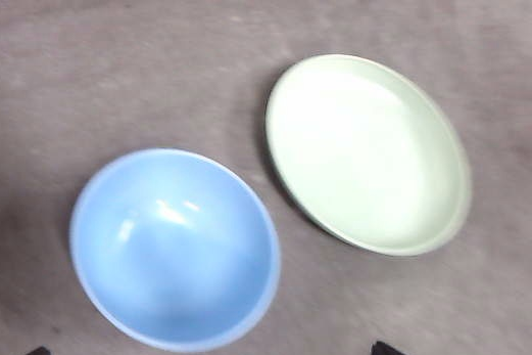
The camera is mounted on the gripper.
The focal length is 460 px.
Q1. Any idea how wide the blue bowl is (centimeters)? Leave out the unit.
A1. 14.1

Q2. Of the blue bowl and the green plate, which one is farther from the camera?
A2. green plate

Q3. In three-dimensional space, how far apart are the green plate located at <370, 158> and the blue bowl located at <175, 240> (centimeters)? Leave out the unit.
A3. 21.4

